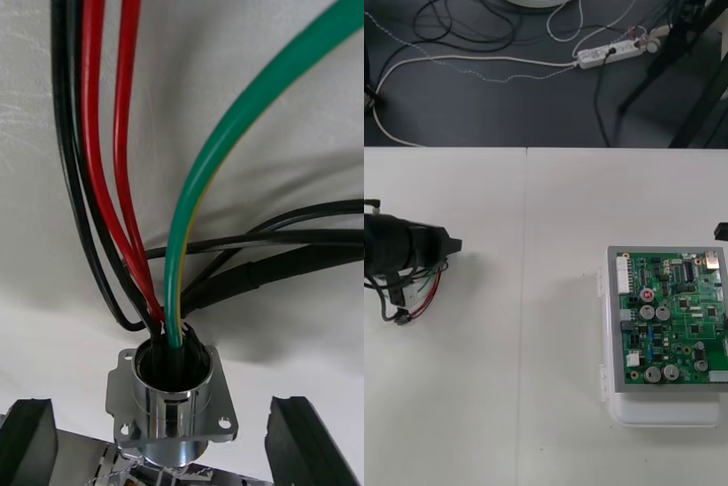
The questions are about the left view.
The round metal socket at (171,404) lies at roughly 8.8 centimeters from the camera.
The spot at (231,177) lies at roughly 5.9 centimeters from the camera.
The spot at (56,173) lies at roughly 6.7 centimeters from the camera.
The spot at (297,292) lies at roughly 7.5 centimeters from the camera.
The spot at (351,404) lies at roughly 10.7 centimeters from the camera.
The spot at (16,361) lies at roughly 16.2 centimeters from the camera.
